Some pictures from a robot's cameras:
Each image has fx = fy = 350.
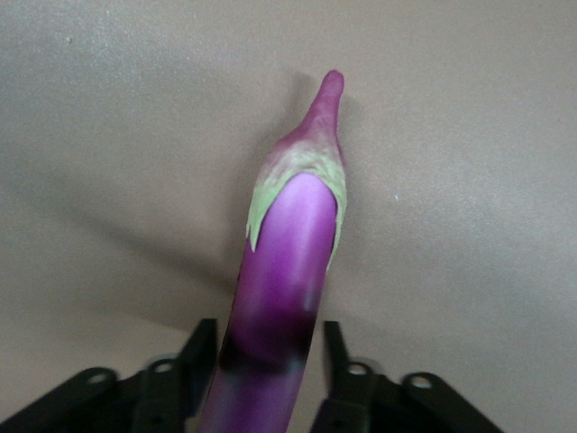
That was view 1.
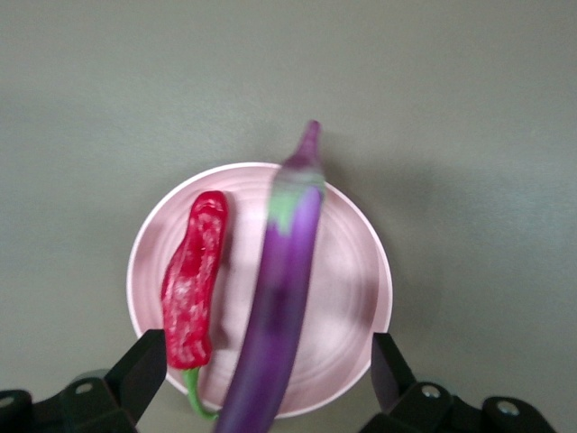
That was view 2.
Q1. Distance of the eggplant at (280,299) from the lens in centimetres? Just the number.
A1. 22.7

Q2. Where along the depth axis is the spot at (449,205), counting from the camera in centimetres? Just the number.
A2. 26.9

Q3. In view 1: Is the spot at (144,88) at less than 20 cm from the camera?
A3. Yes.

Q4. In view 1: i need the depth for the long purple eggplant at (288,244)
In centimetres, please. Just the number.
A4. 12.8

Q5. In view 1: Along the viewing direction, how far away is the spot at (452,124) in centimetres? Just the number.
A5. 15.7

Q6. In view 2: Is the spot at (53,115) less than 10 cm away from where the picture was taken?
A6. No.

